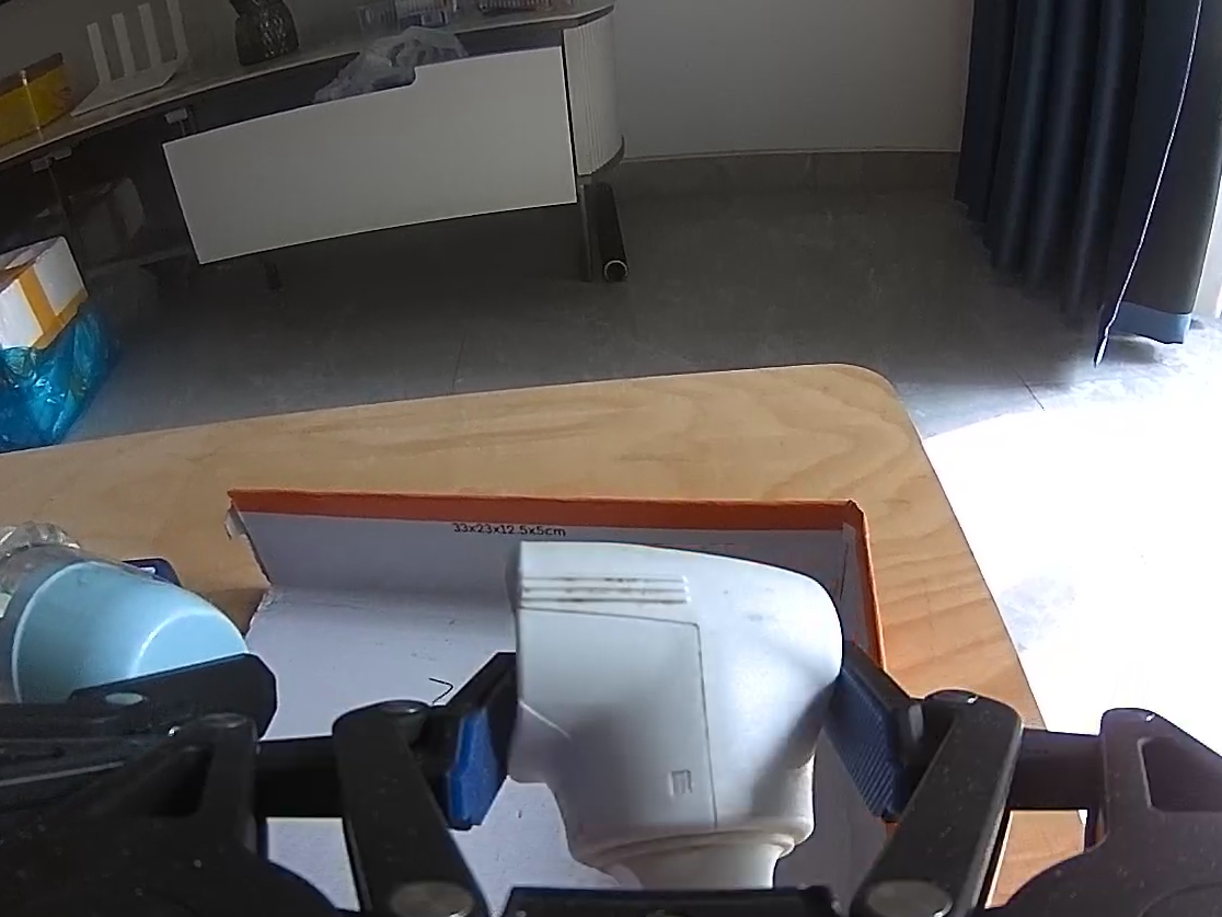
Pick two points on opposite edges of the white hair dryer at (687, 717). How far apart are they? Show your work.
True size ≈ 4.4 cm
Endpoints: (515, 711), (824, 723)
Size in the image = √((824 - 515)² + (723 - 711)²) = 309 px
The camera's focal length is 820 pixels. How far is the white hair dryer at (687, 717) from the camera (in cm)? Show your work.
Distance from the camera = focal length · true size / size in the image = 820 · 4.4 / 309 = 11.7 cm
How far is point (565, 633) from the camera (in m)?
0.111
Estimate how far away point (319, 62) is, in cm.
100.8
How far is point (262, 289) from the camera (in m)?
1.375
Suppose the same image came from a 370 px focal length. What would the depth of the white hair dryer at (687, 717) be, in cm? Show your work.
Distance from the camera = focal length · true size / size in the image = 370 · 4.4 / 309 = 5.3 cm
